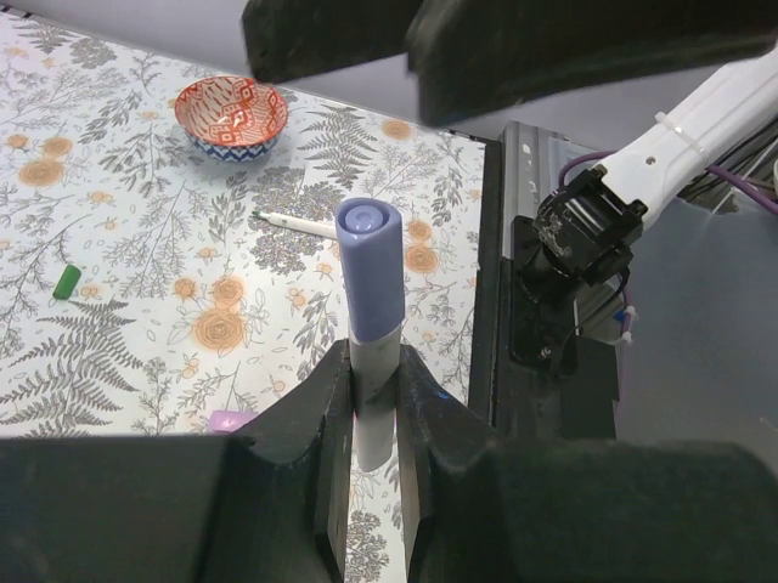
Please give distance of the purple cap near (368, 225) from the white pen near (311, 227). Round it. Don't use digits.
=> Forty-four centimetres
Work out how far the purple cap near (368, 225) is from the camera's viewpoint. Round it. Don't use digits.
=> Eight centimetres
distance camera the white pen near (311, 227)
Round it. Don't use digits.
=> Fifty-one centimetres
